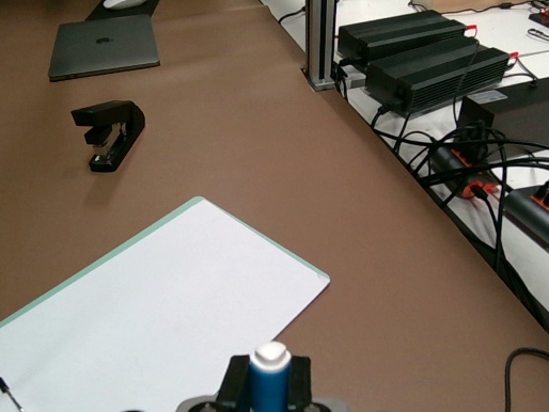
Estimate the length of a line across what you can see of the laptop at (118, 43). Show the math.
Actual size ≈ 21.2 cm
Endpoints: (53, 53), (154, 38)
Apparent size = sqrt((154 - 53)^2 + (53 - 38)^2) = 102 px
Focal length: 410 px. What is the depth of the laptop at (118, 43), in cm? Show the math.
Distance from the camera = focal length * actual size / apparent size = 410 * 21.2 / 102 = 85.2 cm
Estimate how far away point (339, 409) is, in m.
0.14
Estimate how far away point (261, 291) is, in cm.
43.4
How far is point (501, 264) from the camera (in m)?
0.47
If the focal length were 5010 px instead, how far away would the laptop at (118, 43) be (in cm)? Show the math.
Distance from the camera = focal length * actual size / apparent size = 5010 * 21.2 / 102 = 1041.3 cm
